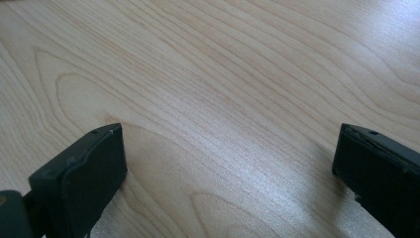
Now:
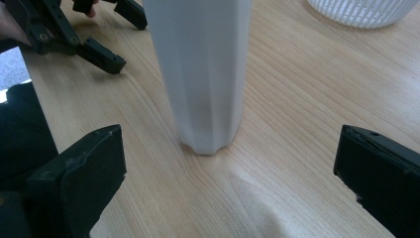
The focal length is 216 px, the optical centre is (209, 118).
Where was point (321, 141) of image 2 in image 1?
[240, 56]
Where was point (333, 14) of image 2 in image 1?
out of view
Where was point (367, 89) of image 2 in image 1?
out of view
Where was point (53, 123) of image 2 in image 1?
out of view
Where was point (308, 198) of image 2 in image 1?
[220, 133]
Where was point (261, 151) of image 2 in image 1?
[156, 80]
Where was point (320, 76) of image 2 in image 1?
out of view
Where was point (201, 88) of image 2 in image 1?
out of view
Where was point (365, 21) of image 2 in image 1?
out of view
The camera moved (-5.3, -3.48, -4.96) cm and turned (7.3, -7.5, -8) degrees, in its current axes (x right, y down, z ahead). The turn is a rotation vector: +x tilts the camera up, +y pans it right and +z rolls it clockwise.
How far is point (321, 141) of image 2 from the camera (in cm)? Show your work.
In image 1: (240, 56)
Lens distortion: small
Without the rotation = (240, 56) rotated by (-7.3, 7.5, 8) degrees = (275, 90)
Parallax in y = 90 - 141 = -51 px
Pixels from centre = 90 - 118 = -28 px
Depth = (focal length · move down - pixels from centre · move ahead) / parallax = (216 · (-3.48) - (-28) · (-4.96)) / (-51) = (-751.68 - 138.88) / (-51) = -890.56 / (-51) = 17.5 cm
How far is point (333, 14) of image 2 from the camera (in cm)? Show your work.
In image 1: out of view, so can't triangulate
Depth by eye ≈ 25.6 cm
